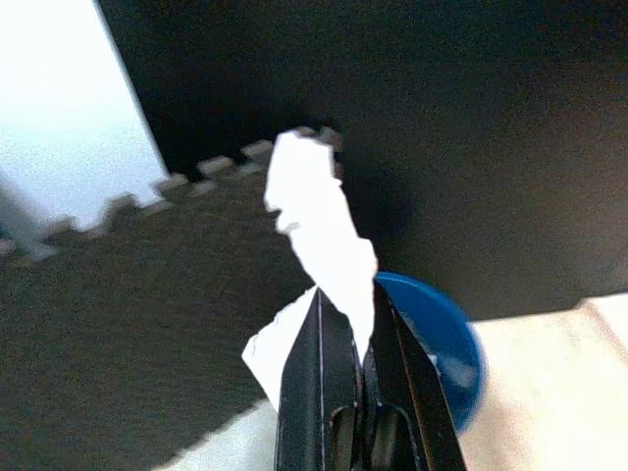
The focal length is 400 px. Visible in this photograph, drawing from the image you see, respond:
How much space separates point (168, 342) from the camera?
0.48 m

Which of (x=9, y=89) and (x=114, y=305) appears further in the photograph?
(x=9, y=89)

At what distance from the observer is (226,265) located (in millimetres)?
465

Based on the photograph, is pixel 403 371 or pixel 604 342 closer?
pixel 403 371

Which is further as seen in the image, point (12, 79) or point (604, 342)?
point (604, 342)

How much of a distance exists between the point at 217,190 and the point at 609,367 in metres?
0.83

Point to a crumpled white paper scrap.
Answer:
[319,221]

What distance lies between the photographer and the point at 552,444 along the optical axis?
687 mm

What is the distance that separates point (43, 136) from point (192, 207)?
36.3 cm

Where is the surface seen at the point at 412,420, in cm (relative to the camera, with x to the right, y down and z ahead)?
(1.7, 3.2, 6.8)

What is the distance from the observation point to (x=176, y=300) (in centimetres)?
45.3

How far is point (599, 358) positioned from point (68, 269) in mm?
923

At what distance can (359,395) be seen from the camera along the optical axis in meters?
0.07

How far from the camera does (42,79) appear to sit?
52.7 centimetres

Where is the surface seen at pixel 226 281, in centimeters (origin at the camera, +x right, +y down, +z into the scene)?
(-10.7, 5.7, 47.9)

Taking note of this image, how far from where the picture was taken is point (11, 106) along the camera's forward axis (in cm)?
55.1

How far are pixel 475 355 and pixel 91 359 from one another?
49.0 cm

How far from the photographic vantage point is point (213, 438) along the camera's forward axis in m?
0.69
